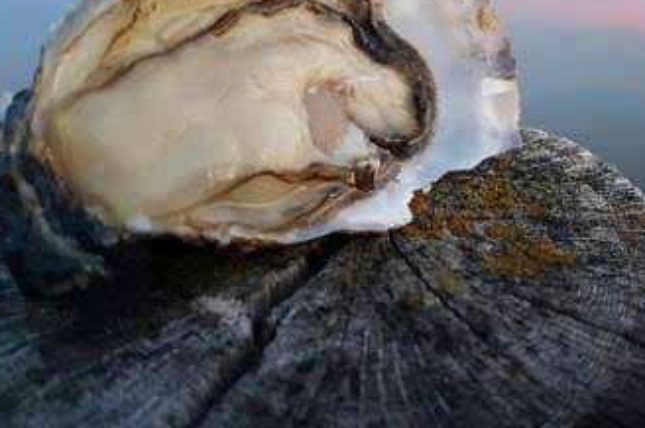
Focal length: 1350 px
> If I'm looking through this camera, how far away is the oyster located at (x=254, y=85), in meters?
Approximately 0.238 m.
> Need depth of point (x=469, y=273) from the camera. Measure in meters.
Approximately 0.230 m.
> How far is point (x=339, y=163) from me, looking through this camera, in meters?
Approximately 0.245 m.
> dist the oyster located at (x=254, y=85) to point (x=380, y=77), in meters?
Approximately 0.026 m.
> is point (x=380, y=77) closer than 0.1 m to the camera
No.
